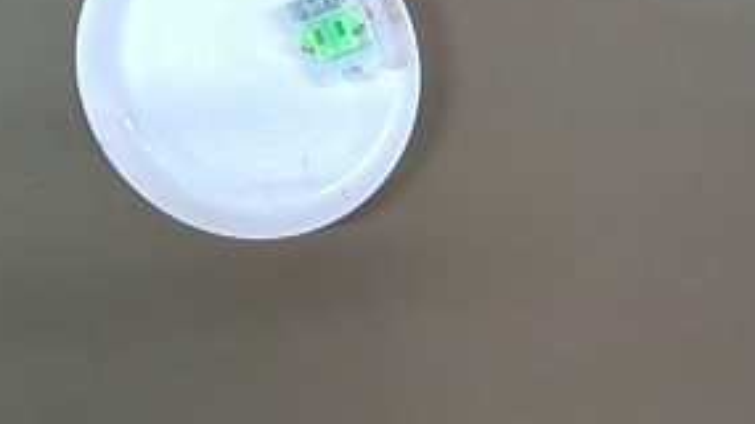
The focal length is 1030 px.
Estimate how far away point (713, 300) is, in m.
0.579
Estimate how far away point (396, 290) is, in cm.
58.8
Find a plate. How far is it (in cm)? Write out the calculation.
Pixel: (210, 115)
Edge pixels: (78, 66), (419, 66)
Apparent size = 419 - 78 = 341 px
True size ≈ 18.5 cm
Distance from the camera = focal length × true size / apparent size = 1030 × 18.5 / 341 = 55.9 cm
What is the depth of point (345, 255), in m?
0.585
